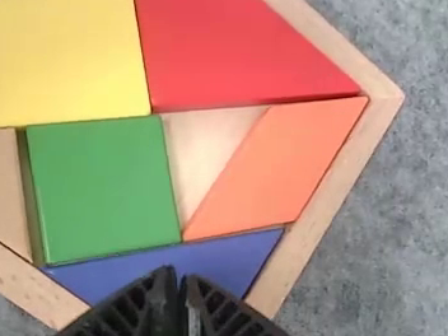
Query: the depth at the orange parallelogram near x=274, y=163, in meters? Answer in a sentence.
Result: The orange parallelogram near x=274, y=163 is at a depth of 0.170 meters.
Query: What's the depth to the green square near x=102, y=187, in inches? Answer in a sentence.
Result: The distance between the lens and the green square near x=102, y=187 is 6.0 inches.
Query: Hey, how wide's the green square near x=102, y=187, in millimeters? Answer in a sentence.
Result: A gripper closing on the green square near x=102, y=187 needs an opening of about 36 millimeters.
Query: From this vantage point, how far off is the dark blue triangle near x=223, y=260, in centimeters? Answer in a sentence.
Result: The dark blue triangle near x=223, y=260 lies at roughly 16.1 centimeters from the camera.
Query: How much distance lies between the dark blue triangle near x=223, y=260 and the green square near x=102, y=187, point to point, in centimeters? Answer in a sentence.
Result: The estimated distance from the green square near x=102, y=187 to the dark blue triangle near x=223, y=260 is 3.9 centimeters.
